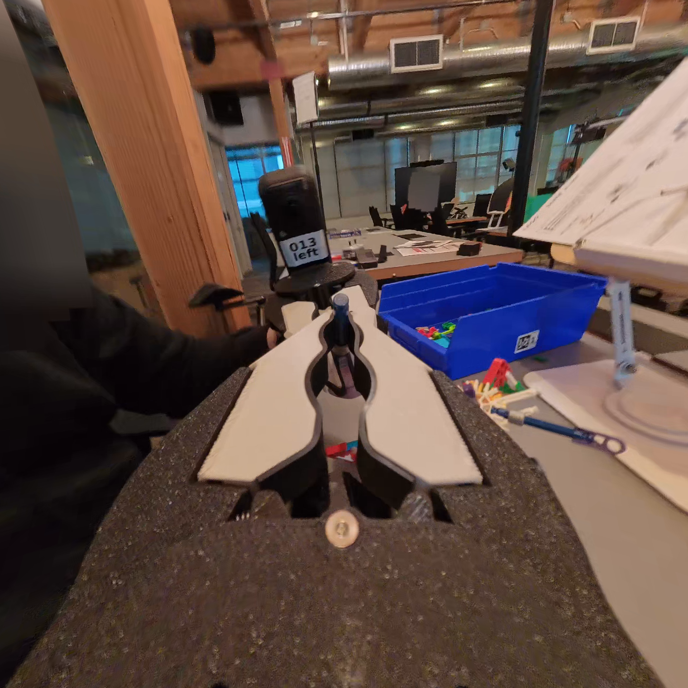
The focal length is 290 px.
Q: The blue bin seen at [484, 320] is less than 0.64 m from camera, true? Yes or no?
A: yes
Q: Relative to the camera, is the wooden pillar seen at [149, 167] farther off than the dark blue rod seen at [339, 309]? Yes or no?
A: yes
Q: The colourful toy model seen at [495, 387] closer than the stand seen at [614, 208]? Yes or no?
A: yes
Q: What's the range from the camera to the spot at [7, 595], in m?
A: 0.180 m
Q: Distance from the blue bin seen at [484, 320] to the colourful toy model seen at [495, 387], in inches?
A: 7.3 in
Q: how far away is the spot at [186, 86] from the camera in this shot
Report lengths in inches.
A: 26.4 in
